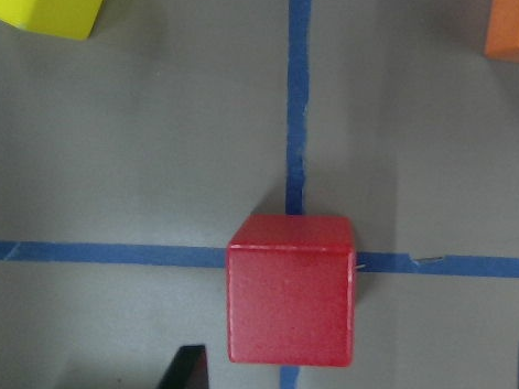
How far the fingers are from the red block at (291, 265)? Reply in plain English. Straight-line range from the fingertips to the red block at (291, 265): 4.7 cm.
